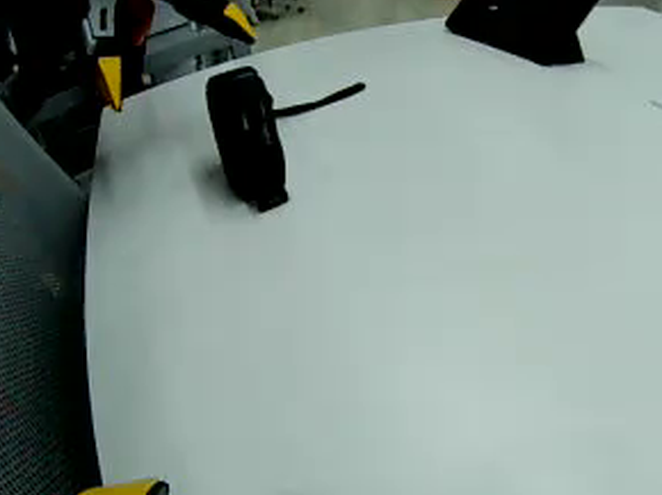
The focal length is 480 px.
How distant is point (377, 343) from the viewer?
238mm

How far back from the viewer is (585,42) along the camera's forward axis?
568 millimetres

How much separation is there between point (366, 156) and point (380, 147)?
0.018m

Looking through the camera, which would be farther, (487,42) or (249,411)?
(487,42)

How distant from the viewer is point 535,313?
236 millimetres

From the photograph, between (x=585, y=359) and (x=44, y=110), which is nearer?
(x=585, y=359)

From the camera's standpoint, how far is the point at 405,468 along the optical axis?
186 mm

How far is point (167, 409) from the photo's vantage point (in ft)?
0.737

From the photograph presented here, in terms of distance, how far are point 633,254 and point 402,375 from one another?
165 mm

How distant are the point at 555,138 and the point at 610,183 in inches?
2.90

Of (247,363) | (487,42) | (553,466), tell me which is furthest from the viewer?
(487,42)

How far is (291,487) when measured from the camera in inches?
7.36

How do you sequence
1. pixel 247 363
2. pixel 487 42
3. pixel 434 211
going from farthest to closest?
1. pixel 487 42
2. pixel 434 211
3. pixel 247 363

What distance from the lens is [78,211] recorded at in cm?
42.2

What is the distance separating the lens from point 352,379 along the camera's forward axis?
22.4 centimetres

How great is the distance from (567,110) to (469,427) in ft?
1.116

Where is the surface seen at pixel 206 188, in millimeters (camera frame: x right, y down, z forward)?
(-100, -46, 374)

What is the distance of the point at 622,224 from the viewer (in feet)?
0.912

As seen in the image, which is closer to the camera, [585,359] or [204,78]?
[585,359]

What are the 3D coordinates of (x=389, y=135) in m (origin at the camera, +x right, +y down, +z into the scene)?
(0.047, -0.094, 0.396)

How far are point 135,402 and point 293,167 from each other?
0.710ft

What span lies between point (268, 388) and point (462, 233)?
151mm

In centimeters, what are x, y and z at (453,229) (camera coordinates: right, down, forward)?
(7.6, -1.1, 29.6)
